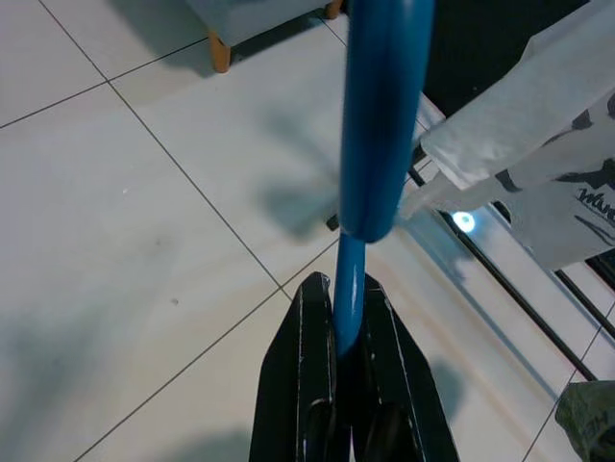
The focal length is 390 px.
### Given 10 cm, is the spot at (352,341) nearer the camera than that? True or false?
True

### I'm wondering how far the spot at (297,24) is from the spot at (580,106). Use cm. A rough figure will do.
It's about 80 cm.

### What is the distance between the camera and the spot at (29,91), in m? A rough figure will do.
Close to 0.77 m.

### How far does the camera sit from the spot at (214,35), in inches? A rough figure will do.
30 in or so.

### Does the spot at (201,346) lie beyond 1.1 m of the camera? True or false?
False

